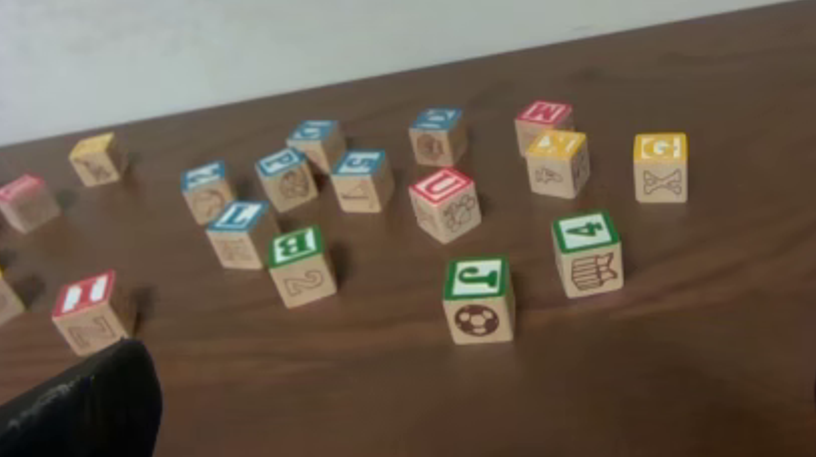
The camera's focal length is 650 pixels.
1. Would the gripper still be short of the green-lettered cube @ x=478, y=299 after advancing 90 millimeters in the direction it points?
yes
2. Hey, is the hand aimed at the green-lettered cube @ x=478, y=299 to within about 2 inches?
no
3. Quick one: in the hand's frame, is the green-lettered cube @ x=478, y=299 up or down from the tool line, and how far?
117 millimeters down
